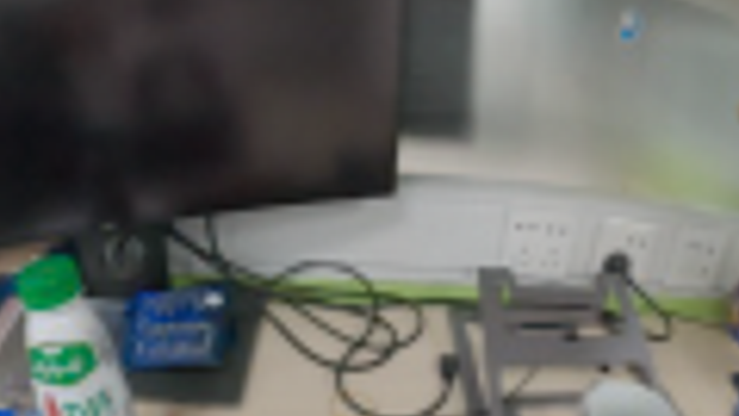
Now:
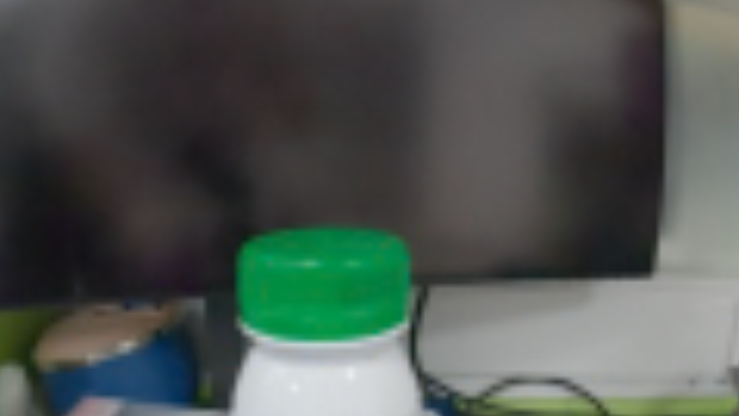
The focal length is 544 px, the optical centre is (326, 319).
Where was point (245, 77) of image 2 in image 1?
[66, 104]
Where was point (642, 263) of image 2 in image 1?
[384, 187]
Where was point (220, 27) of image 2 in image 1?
[47, 75]
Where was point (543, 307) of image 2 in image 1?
[322, 213]
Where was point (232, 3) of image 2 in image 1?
[52, 58]
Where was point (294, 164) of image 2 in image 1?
[103, 152]
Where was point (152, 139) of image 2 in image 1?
[18, 150]
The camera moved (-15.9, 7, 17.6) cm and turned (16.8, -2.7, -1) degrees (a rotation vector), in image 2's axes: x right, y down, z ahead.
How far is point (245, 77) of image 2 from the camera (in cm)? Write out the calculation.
Same point in image 1: (66, 104)
Lens distortion: too large to triangulate
Estimated depth ≈ 27.8 cm
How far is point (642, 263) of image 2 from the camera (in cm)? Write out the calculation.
Same point in image 1: (384, 187)
Lens distortion: too large to triangulate
Estimated depth ≈ 36.5 cm
